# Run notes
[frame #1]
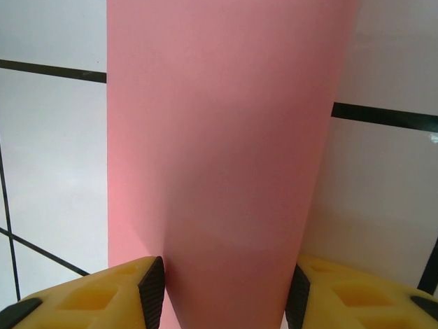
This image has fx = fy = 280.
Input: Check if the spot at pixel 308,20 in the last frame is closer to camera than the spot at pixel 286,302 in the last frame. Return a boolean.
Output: true
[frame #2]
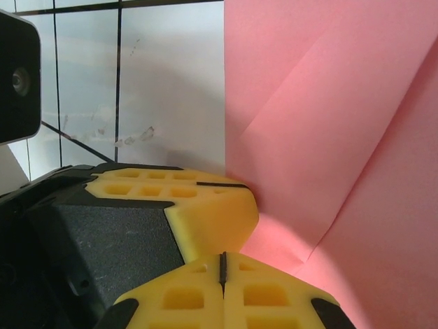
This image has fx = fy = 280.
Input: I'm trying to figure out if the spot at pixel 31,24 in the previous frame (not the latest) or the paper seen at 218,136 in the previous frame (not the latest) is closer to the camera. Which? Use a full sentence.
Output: It looks like the paper seen at 218,136 in the previous frame (not the latest) is nearer.
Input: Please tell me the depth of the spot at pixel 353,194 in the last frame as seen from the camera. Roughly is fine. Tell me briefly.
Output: About 9 cm from the camera.
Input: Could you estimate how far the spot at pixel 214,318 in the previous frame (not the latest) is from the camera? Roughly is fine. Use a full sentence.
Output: The spot at pixel 214,318 in the previous frame (not the latest) sits about 10 cm away.
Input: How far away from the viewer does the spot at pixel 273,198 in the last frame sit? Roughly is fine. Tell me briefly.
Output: I'd estimate 11 cm.
